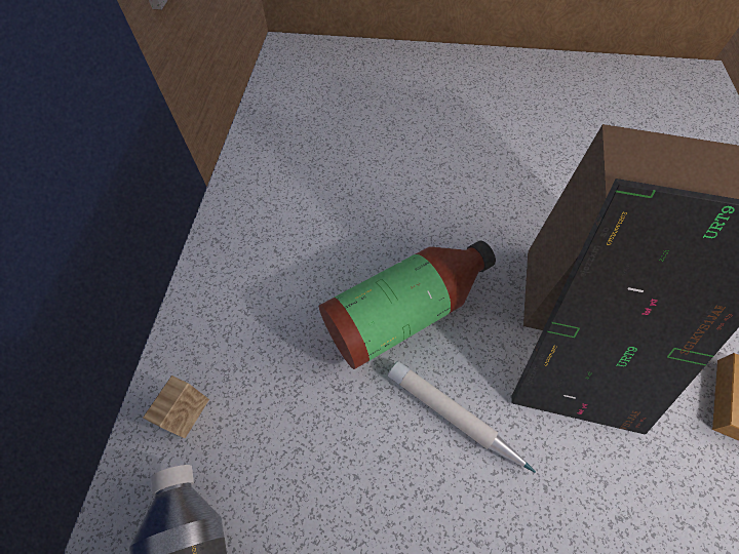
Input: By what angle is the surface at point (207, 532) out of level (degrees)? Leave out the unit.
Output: 59
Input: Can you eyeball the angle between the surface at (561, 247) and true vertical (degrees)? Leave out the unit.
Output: 0
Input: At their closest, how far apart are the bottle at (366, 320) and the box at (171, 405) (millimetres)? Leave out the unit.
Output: 127
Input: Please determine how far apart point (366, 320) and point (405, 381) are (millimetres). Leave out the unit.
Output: 72
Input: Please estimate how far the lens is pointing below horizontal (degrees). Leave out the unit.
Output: 60
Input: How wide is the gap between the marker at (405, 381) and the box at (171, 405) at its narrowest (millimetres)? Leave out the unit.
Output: 169
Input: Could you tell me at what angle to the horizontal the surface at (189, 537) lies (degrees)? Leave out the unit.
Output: 33
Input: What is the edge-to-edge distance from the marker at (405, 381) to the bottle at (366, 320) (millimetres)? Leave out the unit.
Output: 14
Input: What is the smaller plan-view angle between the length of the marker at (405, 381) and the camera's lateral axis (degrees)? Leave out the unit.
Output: 37
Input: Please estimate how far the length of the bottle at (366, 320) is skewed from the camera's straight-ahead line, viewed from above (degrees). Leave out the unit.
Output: 58
